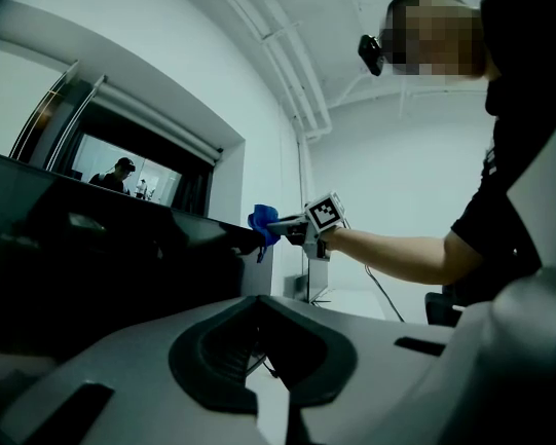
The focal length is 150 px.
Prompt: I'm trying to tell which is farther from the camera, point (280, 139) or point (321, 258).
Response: Point (280, 139)

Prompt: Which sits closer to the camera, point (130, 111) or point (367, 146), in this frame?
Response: Point (130, 111)

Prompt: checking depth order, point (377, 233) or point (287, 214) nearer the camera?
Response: Point (287, 214)

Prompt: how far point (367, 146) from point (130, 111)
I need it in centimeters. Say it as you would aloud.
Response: Two hundred thirty-five centimetres

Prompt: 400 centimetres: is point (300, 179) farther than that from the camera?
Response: No

